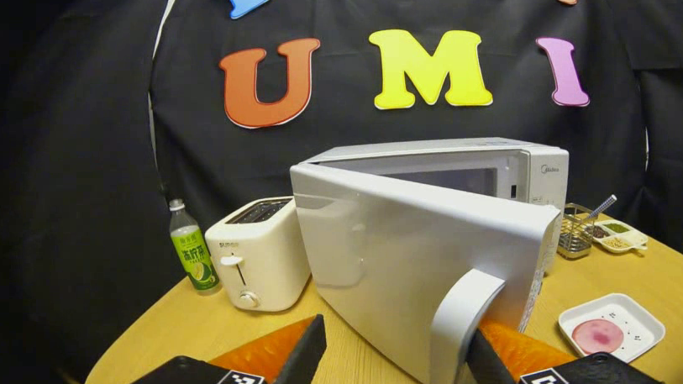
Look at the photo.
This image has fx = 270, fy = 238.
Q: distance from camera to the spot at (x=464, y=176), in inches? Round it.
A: 14 inches
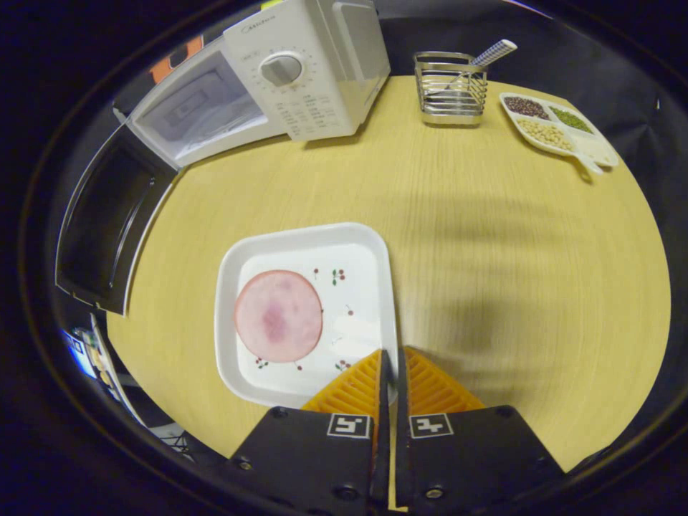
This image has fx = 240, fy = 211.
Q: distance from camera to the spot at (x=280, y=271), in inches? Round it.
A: 8 inches
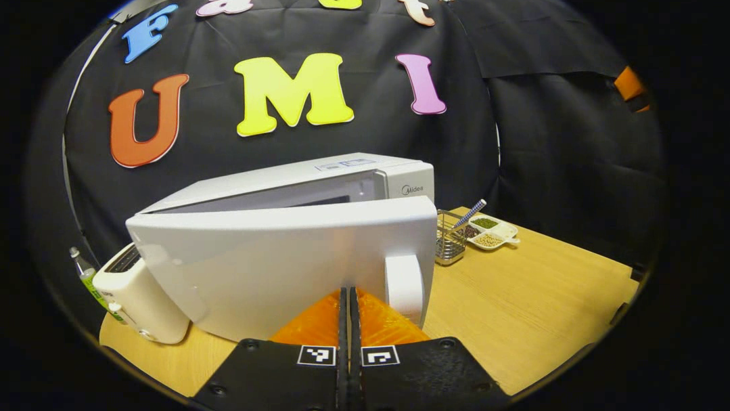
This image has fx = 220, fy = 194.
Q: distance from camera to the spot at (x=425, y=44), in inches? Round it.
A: 24 inches
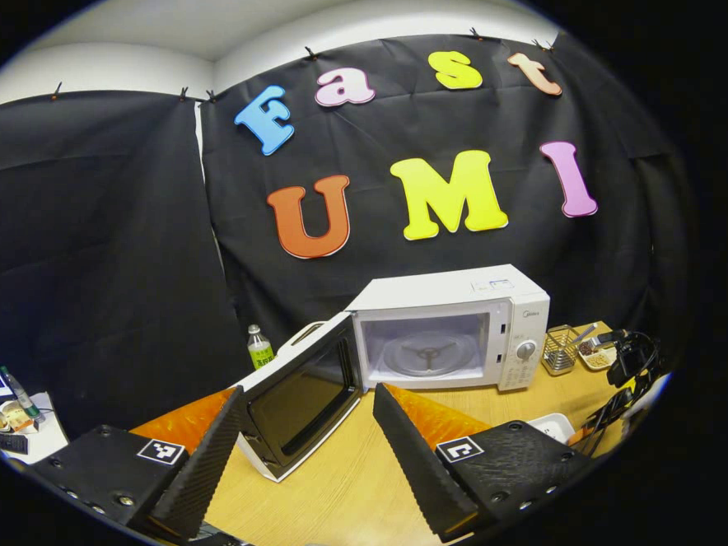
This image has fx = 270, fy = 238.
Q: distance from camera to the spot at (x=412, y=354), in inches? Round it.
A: 24 inches
